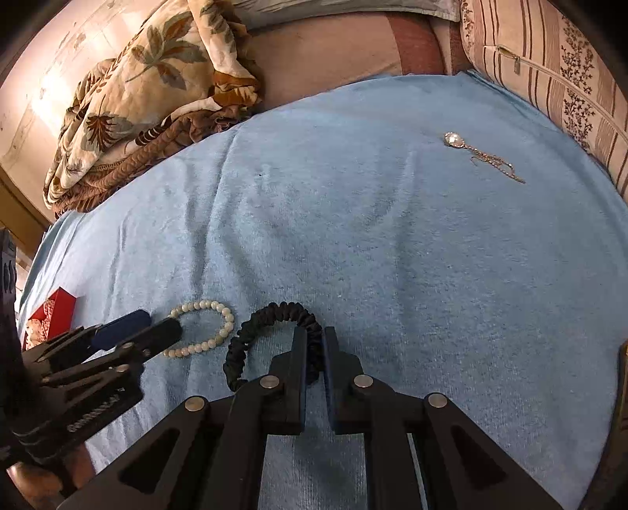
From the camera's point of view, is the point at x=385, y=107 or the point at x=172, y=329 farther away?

The point at x=385, y=107

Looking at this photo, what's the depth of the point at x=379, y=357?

Roughly 110 millimeters

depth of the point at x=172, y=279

Roughly 183 millimeters

